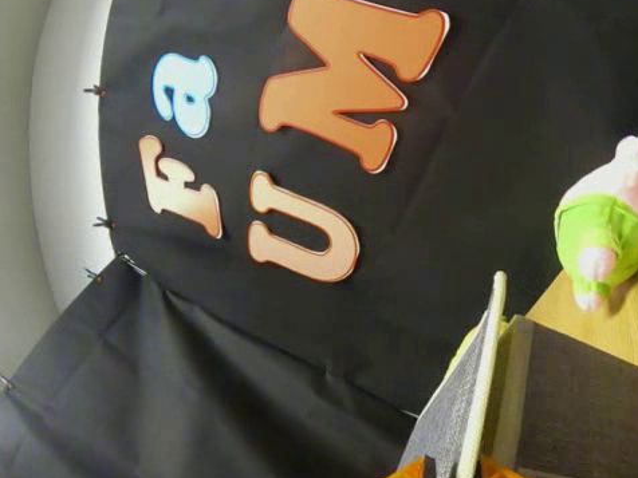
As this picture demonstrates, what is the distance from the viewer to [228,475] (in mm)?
1009

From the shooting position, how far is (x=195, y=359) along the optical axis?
1.27 m

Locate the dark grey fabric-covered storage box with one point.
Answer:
[614, 434]

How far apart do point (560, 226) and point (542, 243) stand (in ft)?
1.21

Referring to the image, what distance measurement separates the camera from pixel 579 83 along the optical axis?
0.56m

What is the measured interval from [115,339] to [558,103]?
4.655ft

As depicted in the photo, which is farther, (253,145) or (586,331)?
(253,145)

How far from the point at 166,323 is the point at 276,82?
93.7 cm

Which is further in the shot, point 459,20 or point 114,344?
point 114,344

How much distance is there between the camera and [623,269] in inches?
13.84

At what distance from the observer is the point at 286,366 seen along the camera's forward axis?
4.133 ft

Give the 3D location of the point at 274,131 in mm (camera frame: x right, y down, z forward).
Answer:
(-105, -257, 910)

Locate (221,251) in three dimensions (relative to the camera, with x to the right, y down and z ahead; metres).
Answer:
(-0.277, 0.034, 1.225)

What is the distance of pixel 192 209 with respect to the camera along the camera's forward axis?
119.8 cm

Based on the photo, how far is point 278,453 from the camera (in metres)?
1.06

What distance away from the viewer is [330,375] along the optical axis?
123.8 centimetres

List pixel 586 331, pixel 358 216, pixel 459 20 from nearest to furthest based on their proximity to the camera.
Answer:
pixel 586 331
pixel 459 20
pixel 358 216

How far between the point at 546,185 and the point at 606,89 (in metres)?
0.22
